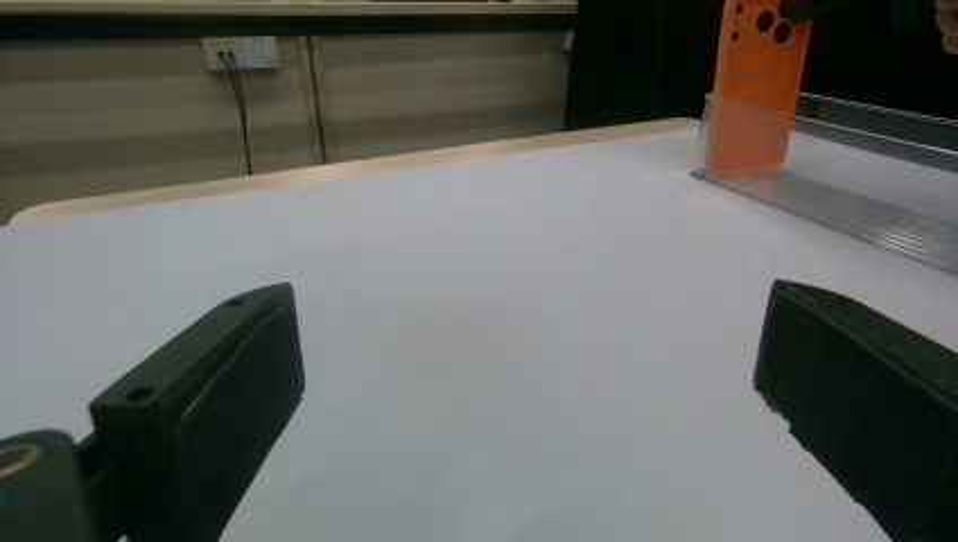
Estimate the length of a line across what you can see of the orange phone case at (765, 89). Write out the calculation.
Real span: about 7.5 cm
Edge pixels: (714, 83), (797, 93)
Span in pixels = sqrt((797 - 714)^2 + (93 - 83)^2) = 84 px
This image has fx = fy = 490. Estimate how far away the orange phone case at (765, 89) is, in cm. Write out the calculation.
Depth = focal length * real span / span in pixels = 490 * 7.5 / 84 = 43.8 cm
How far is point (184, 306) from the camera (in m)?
0.261
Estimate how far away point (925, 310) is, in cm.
28.4
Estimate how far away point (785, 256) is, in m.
0.333
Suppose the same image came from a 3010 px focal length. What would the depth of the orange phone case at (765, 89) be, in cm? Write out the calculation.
Depth = focal length * real span / span in pixels = 3010 * 7.5 / 84 = 268.8 cm
